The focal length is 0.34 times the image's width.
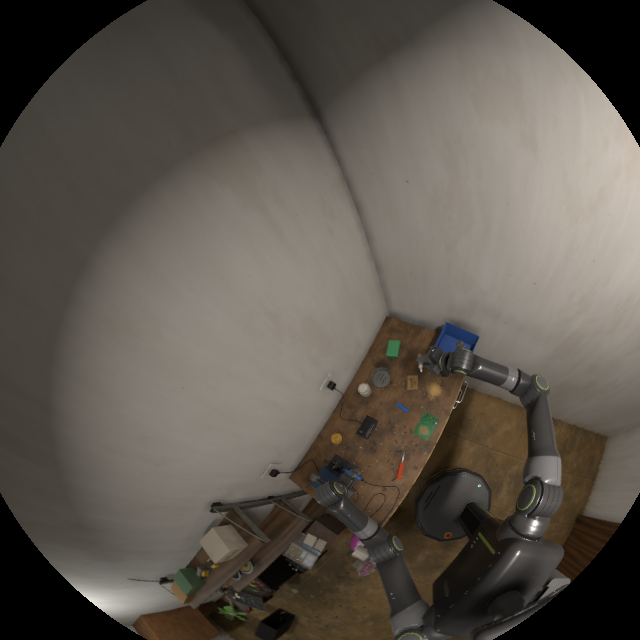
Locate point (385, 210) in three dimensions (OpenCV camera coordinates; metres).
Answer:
(0.219, -0.366, 0.647)

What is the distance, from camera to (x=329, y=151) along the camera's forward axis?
529mm

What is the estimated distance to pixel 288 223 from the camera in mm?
514

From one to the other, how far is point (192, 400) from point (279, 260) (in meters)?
0.41

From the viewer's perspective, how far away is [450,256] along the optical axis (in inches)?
25.20

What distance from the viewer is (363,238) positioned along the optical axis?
0.80 meters

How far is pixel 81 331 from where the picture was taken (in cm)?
21.4

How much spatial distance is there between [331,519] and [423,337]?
1496 millimetres

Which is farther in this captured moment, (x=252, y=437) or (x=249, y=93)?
(x=252, y=437)

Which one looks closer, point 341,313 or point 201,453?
point 201,453

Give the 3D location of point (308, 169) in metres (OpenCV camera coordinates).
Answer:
(-0.031, -0.410, 0.499)

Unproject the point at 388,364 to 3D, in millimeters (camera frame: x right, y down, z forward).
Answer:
(340, 221, 1038)

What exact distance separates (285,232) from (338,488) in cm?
70.1

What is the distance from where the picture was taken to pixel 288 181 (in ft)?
1.54

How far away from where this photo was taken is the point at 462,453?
1152mm

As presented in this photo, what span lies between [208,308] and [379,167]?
0.59m

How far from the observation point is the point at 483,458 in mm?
1051

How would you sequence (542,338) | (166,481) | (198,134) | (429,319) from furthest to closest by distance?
(429,319) > (542,338) > (166,481) > (198,134)

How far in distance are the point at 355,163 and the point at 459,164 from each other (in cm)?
30.9

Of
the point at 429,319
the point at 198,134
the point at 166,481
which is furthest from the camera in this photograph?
the point at 429,319

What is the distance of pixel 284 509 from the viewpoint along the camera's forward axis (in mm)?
800

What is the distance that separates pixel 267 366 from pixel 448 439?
4.884 ft

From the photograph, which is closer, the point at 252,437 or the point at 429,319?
the point at 252,437
